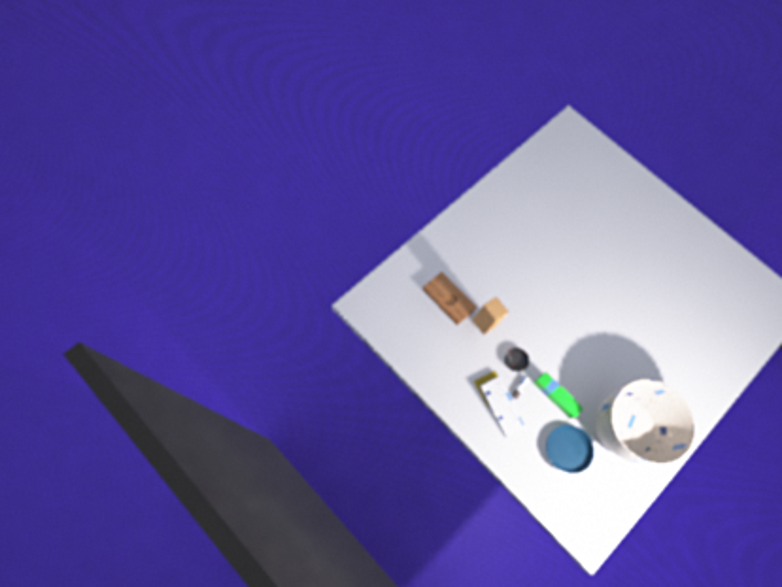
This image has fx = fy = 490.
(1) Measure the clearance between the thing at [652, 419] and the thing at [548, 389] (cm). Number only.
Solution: 2.8
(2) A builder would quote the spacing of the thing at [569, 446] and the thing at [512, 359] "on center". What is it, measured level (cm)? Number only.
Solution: 19.7
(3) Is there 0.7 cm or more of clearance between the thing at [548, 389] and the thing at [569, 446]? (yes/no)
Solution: yes
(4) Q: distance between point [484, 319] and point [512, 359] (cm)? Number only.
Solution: 10.9
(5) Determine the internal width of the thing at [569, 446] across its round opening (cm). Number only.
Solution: 8.8
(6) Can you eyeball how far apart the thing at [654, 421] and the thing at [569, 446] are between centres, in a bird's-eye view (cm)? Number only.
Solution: 13.0
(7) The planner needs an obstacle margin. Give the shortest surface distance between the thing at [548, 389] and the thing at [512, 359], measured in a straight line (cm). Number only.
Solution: 2.9
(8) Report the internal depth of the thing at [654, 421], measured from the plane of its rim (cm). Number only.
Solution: 9.8
